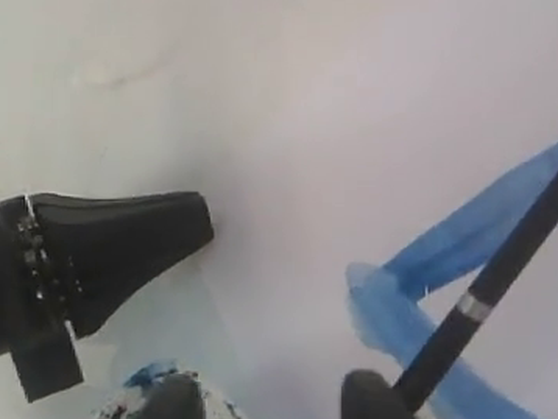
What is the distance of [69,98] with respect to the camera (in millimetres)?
466

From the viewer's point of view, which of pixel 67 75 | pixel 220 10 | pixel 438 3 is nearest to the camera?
pixel 438 3

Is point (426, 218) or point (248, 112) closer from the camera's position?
point (426, 218)

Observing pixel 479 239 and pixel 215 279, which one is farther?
pixel 215 279

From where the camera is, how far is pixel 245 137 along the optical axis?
36.8 cm

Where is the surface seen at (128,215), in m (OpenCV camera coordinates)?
(-0.064, 0.003, 0.327)

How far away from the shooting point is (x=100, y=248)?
0.316 metres

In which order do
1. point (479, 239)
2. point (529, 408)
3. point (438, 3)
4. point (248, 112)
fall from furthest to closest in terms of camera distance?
point (248, 112) → point (438, 3) → point (479, 239) → point (529, 408)

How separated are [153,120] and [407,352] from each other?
0.655ft

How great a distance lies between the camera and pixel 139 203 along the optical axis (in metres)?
0.336

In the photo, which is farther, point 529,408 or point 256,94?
point 256,94

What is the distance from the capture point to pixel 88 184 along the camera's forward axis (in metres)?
0.427

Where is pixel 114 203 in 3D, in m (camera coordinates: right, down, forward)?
(-0.072, -0.003, 0.336)

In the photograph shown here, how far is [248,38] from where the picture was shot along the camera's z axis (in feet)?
1.273

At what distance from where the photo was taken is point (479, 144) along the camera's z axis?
0.294 m

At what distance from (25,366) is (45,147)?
23.5cm

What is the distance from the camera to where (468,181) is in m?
0.292

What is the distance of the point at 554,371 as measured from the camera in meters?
0.252

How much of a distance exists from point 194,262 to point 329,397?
100 millimetres

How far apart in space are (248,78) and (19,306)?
0.165m

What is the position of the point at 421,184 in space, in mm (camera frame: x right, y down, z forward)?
(56, -10, 303)

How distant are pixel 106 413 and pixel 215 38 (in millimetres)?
197

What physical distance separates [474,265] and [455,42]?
0.095m
